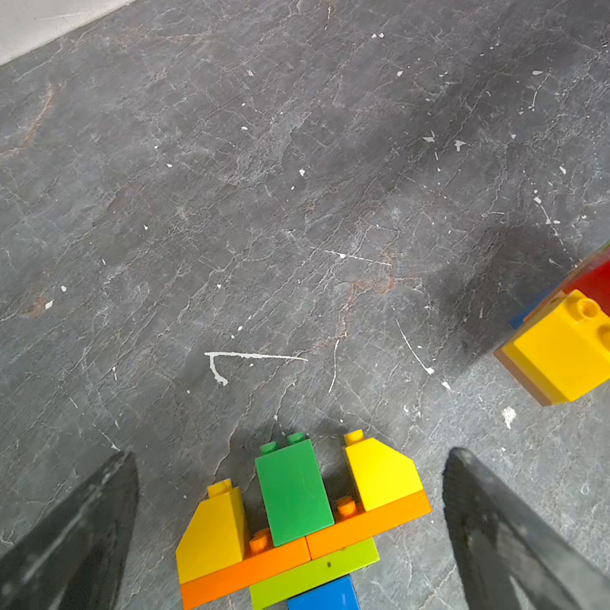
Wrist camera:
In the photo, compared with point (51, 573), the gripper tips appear higher.
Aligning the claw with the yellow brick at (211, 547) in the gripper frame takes 3.7 centimeters to the left and 10.5 centimeters down.
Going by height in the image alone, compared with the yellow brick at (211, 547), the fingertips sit higher.
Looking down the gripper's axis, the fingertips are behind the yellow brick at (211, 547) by 3.9 centimeters.
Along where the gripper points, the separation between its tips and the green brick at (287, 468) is 6.3 centimeters.
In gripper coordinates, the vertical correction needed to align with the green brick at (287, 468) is 8.3 centimeters down.
